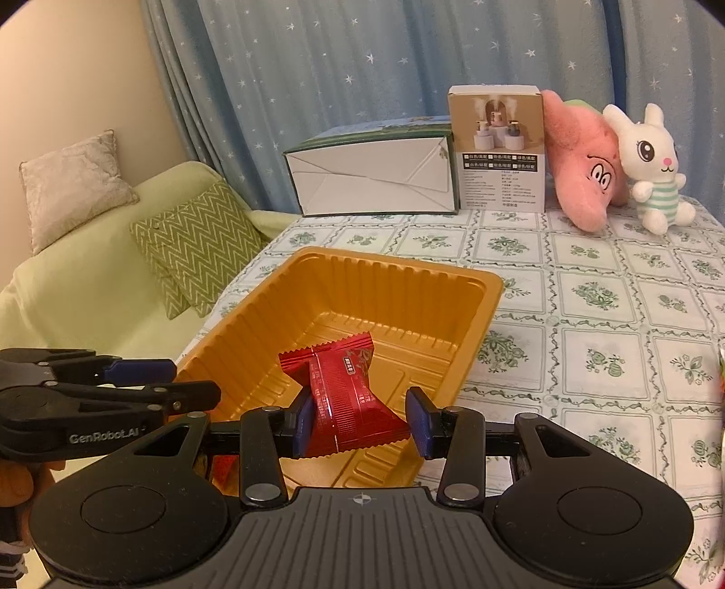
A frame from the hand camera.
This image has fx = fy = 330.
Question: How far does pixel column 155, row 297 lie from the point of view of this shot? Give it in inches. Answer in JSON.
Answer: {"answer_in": 42.9}

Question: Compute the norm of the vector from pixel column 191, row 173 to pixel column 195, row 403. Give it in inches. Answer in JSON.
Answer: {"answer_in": 50.0}

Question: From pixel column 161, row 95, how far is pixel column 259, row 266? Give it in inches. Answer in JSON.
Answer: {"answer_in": 52.5}

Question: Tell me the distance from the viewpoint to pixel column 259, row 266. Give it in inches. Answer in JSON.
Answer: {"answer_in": 18.8}

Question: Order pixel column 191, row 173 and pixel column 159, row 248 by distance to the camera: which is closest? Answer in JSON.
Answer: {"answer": "pixel column 159, row 248"}

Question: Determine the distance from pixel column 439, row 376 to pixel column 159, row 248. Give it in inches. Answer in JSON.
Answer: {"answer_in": 41.5}

